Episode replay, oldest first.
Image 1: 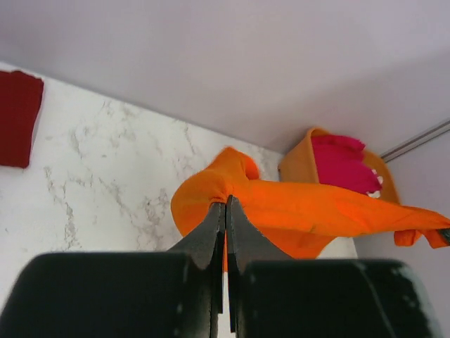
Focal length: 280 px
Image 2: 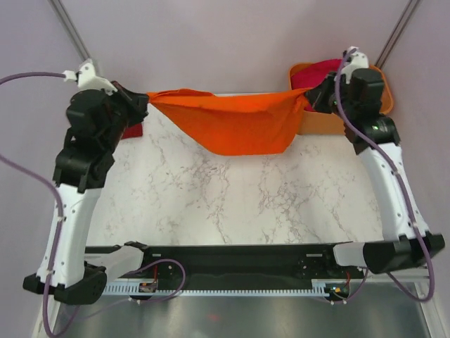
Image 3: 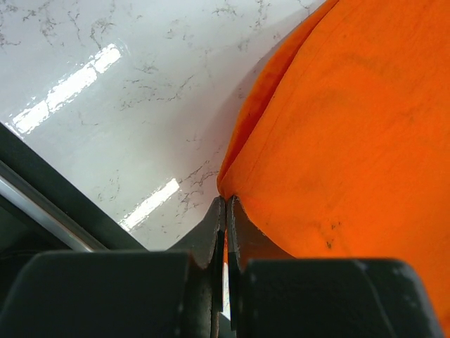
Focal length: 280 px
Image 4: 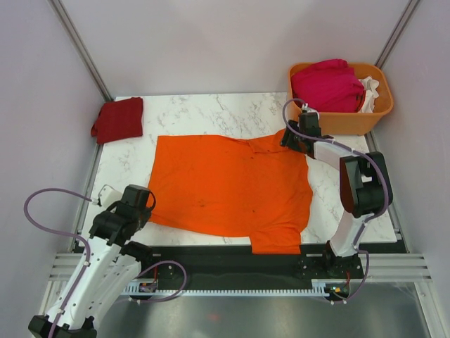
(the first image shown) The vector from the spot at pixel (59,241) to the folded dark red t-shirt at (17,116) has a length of 25.7 centimetres.
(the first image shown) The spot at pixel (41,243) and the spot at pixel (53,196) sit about 9.1 centimetres from each other.
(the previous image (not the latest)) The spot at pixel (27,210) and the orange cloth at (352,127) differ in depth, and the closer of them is the spot at pixel (27,210).
